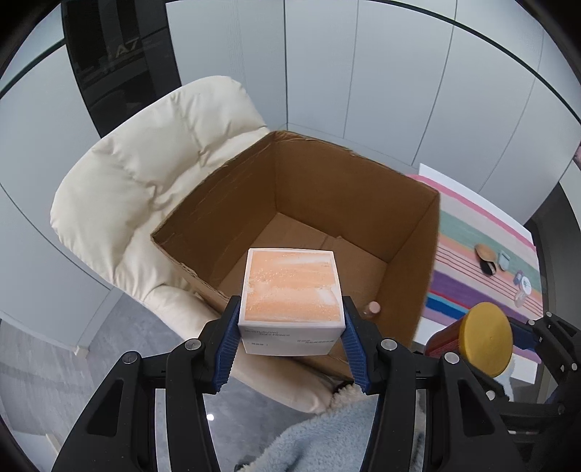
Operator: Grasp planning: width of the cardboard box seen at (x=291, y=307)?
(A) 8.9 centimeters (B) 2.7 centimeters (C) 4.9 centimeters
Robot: (C)
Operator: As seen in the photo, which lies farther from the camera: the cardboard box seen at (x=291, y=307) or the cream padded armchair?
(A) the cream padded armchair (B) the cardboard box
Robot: (A)
